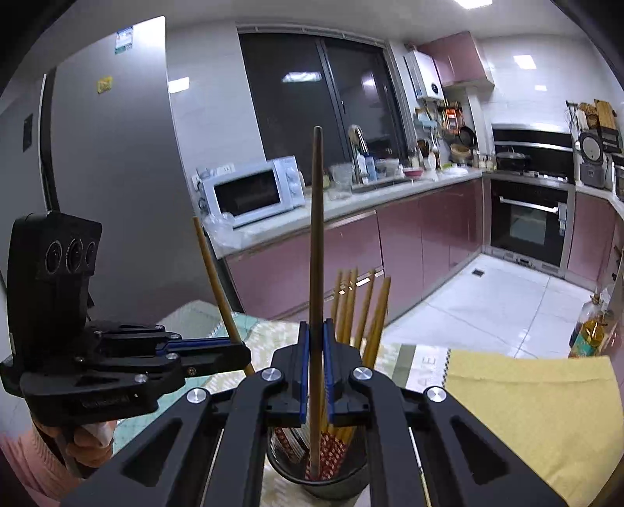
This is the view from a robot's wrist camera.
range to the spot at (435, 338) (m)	1.18
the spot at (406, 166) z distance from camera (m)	1.97
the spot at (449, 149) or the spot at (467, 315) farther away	spot at (449, 149)
